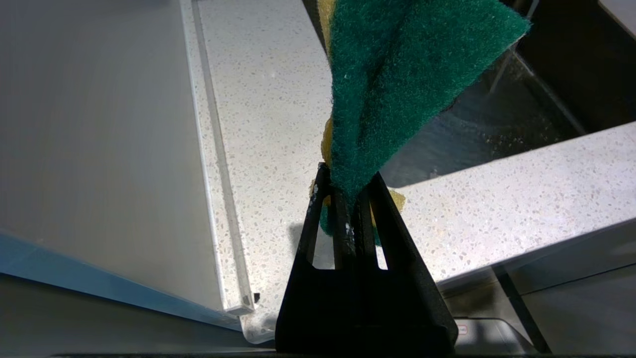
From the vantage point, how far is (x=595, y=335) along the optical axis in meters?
0.763

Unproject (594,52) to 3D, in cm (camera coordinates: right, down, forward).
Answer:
(50.6, -24.0, 58.7)

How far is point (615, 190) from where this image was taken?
1.139 ft

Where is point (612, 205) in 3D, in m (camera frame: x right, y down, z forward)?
(0.312, 0.024, 0.339)

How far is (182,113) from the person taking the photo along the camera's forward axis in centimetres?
29.4

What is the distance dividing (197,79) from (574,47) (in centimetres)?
70.0

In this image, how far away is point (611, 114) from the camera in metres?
0.581

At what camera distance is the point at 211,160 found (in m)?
0.327

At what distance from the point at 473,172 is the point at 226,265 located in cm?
27.6

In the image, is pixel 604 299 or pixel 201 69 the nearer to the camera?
pixel 201 69

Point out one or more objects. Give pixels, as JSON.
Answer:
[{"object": "green-and-yellow sponge", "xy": [397, 74]}]

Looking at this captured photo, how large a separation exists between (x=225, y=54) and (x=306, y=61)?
0.112m

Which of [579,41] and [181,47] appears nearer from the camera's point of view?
[181,47]

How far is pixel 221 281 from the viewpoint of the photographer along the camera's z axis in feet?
0.858

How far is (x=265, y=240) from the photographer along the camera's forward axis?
33.5cm

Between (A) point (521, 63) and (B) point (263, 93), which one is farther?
(A) point (521, 63)

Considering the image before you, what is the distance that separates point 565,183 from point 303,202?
11.34 inches

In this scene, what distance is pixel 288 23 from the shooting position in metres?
0.482
